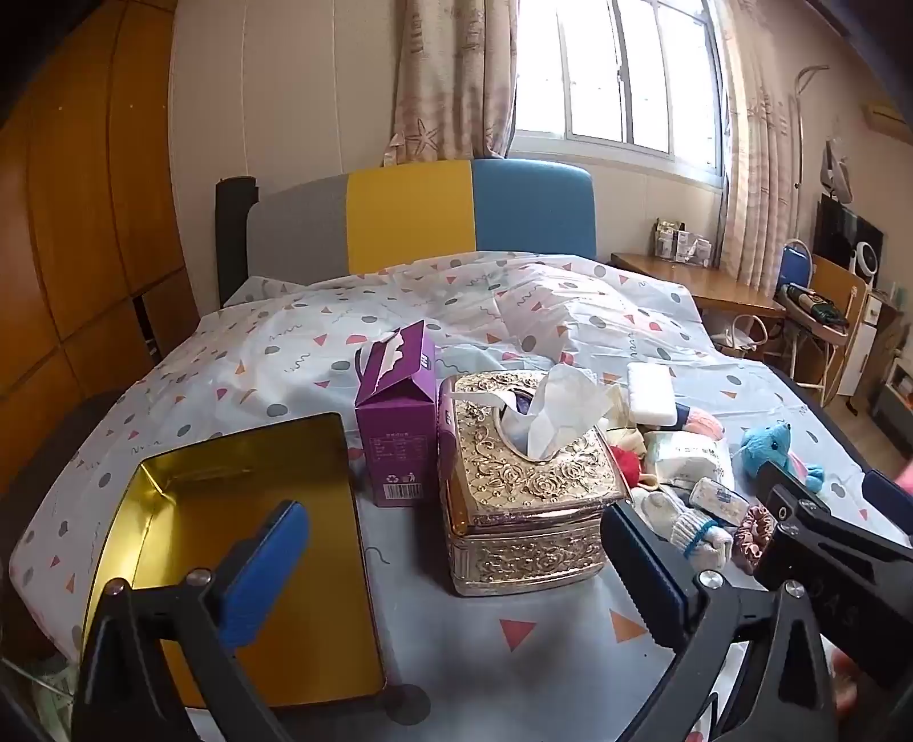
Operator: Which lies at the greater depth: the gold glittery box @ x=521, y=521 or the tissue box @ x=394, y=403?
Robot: That would be the tissue box.
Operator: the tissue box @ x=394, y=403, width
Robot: Just about 60 mm.
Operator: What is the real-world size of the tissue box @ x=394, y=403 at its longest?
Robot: Looks like 154 mm.
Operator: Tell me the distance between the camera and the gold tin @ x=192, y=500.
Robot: It's about 312 mm away.
